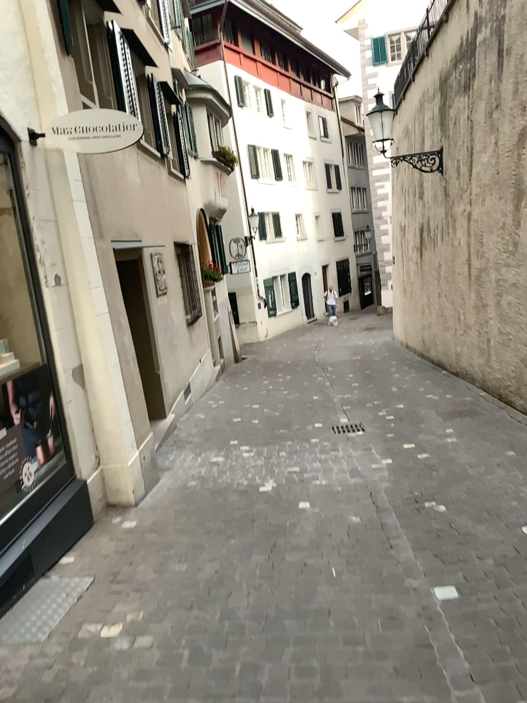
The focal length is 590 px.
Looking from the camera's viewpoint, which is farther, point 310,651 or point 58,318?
point 58,318

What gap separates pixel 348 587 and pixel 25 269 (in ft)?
9.08

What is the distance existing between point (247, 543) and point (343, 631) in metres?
1.11

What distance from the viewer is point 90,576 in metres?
3.29

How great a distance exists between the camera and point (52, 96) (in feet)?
13.1

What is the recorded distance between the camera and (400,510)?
3957mm

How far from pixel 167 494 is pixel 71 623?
1.83 m

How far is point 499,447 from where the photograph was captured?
497cm

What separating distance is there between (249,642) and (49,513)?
1580 millimetres

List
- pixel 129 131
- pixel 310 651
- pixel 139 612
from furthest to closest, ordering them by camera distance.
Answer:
pixel 129 131 → pixel 139 612 → pixel 310 651

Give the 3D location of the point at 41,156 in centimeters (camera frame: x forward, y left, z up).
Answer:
(390, 148, 128)

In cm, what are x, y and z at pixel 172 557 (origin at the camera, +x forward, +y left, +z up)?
(348, 54, -123)

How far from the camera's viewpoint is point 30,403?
3.58 metres

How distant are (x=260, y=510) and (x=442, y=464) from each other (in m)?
1.60

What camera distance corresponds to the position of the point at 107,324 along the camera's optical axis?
440 centimetres

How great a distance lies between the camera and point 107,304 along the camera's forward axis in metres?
4.44

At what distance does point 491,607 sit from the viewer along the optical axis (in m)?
2.67

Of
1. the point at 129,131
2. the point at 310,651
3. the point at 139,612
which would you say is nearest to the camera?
the point at 310,651

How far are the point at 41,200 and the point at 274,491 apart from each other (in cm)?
268

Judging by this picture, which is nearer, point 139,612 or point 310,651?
point 310,651

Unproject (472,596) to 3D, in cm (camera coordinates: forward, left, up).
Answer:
(278, -98, -117)

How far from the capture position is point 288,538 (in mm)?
3660
